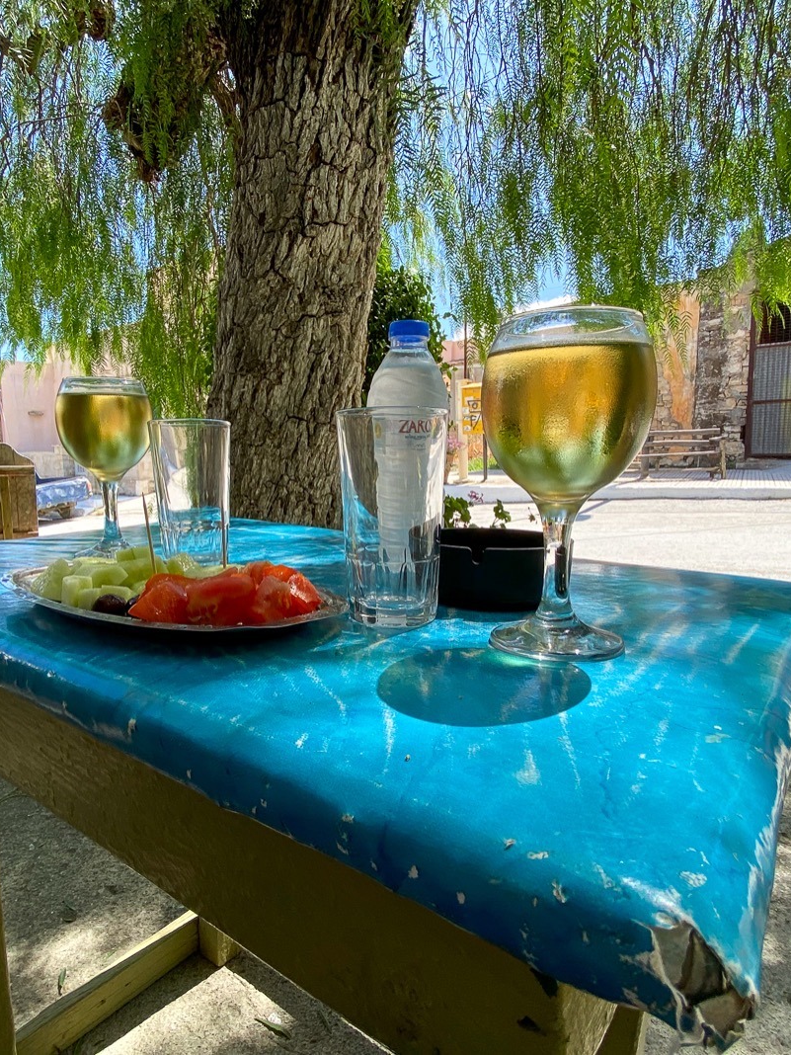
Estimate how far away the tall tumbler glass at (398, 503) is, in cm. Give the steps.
Endpoints: (394, 405), (394, 628)
Physical size ≈ 19.4 cm
Size in the image = 628 − 405 = 223 px
Focal length ≈ 710 px
Distance from the camera = focal length × physical size / size in the image = 710 × 19.4 / 223 = 61.8 cm
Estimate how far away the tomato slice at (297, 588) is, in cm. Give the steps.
Endpoints: (283, 565), (300, 615)
Physical size ≈ 4.5 cm
Size in the image = √((300 − 283)² + (615 − 565)²) = 53 px
Distance from the camera = focal length × physical size / size in the image = 710 × 4.5 / 53 = 60.3 cm
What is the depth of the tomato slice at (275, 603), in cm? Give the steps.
Endpoints: (252, 612), (306, 612)
Physical size ≈ 4.3 cm
Size in the image = 306 − 252 = 54 px
Distance from the camera = focal length × physical size / size in the image = 710 × 4.3 / 54 = 56.5 cm
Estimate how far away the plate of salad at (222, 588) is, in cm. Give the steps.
Endpoints: (8, 575), (344, 607)
Physical size ≈ 27.5 cm
Size in the image = √((344 − 8)² + (607 − 575)²) = 338 px
Distance from the camera = focal length × physical size / size in the image = 710 × 27.5 / 338 = 57.8 cm
